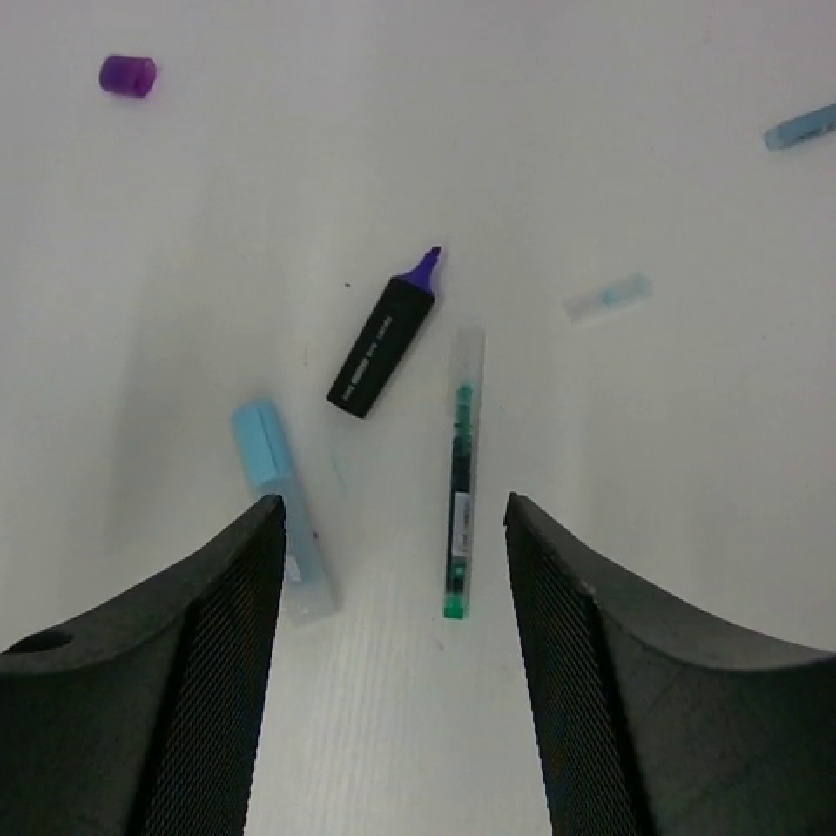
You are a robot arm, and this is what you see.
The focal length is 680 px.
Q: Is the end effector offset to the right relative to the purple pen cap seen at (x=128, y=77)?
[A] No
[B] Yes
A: B
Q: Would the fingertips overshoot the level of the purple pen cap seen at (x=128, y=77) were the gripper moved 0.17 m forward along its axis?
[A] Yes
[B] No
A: B
